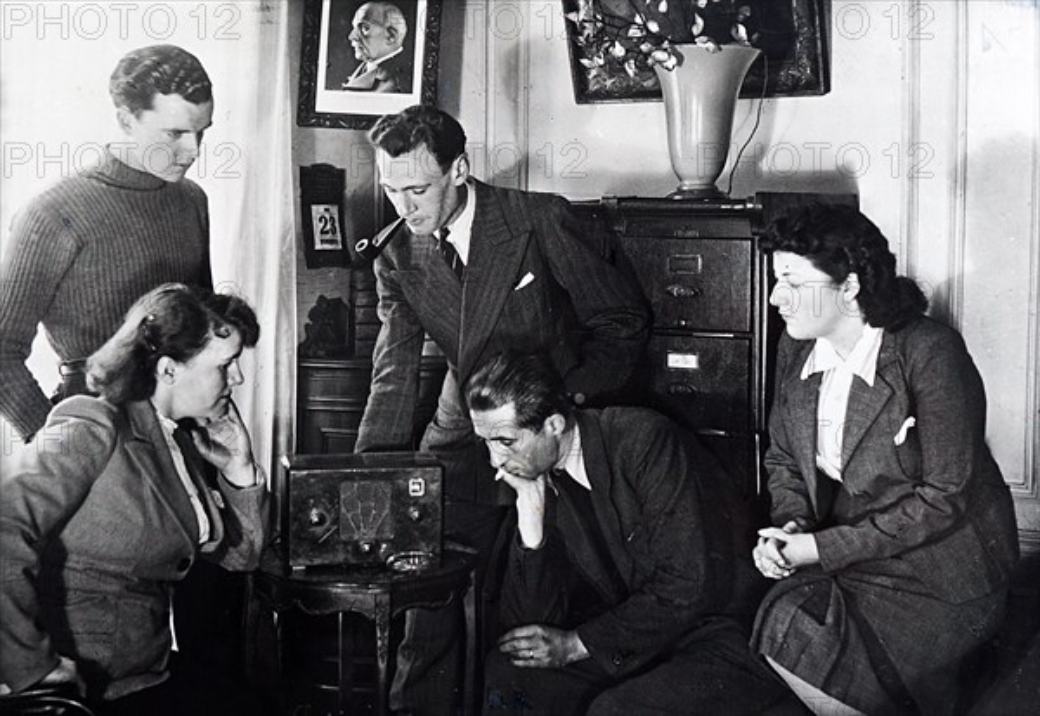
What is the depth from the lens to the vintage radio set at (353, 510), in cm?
229.9
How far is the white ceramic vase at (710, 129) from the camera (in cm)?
244.7
